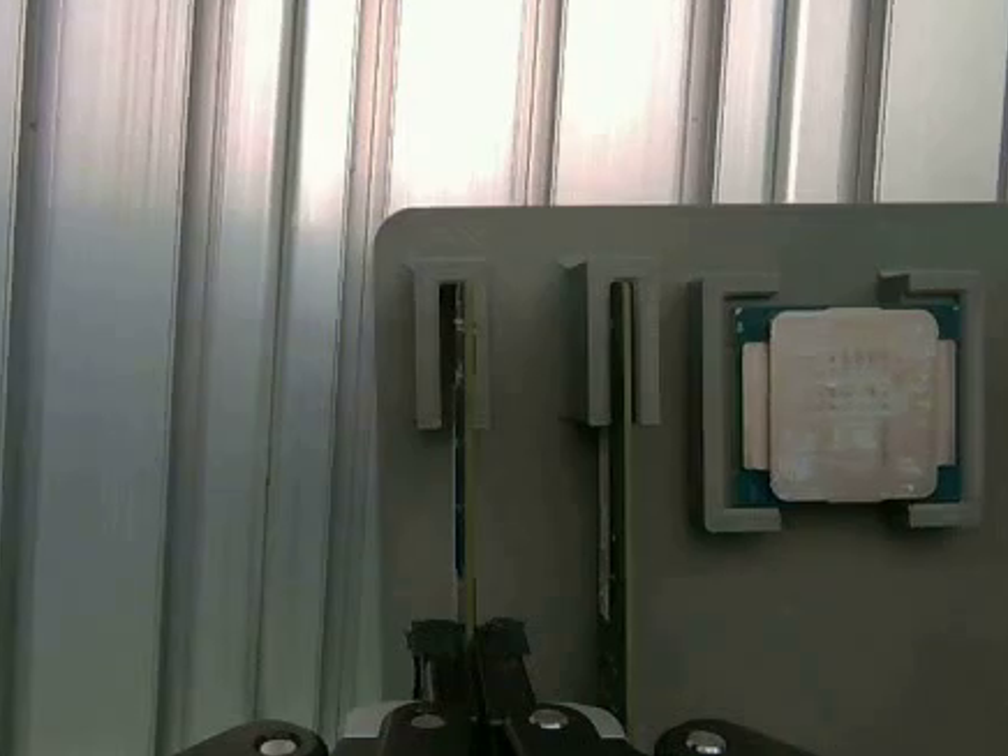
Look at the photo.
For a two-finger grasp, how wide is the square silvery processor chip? 38 mm
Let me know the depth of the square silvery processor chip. 201 mm
